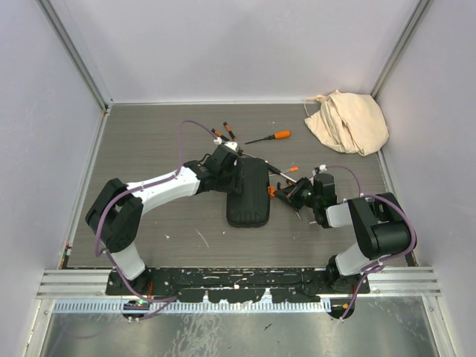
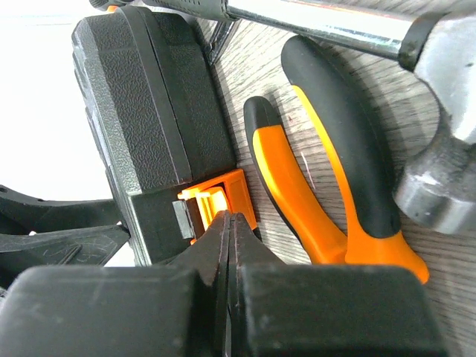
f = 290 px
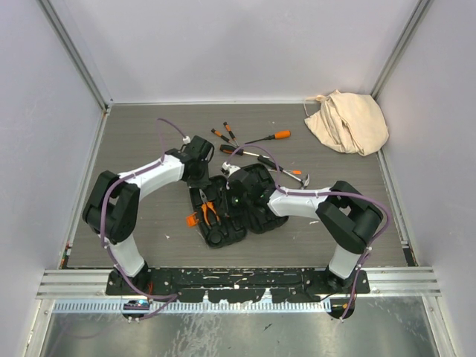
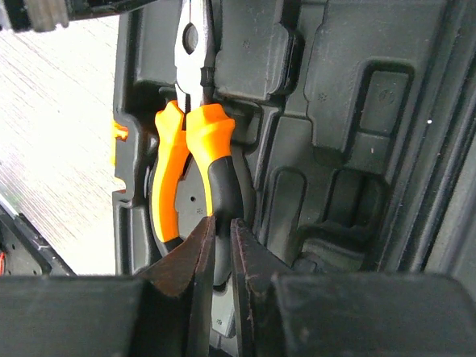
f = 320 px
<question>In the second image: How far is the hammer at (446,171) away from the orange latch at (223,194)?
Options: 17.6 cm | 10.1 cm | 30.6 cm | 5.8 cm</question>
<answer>10.1 cm</answer>
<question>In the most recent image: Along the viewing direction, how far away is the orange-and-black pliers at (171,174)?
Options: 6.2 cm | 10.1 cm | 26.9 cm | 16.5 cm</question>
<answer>16.5 cm</answer>
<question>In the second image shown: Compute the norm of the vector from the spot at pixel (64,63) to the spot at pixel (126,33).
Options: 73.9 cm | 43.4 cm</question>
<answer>73.9 cm</answer>
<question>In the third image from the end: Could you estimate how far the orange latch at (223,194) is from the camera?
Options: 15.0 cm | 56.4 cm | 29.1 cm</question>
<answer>15.0 cm</answer>
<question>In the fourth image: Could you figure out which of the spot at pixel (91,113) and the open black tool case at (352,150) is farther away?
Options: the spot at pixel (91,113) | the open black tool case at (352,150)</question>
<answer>the spot at pixel (91,113)</answer>
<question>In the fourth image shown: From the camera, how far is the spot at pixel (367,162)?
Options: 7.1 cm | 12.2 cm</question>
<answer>12.2 cm</answer>
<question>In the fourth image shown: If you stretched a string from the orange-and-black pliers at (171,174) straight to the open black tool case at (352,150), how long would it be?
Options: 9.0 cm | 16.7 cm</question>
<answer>9.0 cm</answer>
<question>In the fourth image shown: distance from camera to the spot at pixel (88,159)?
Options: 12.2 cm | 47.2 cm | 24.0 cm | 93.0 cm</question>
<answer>24.0 cm</answer>
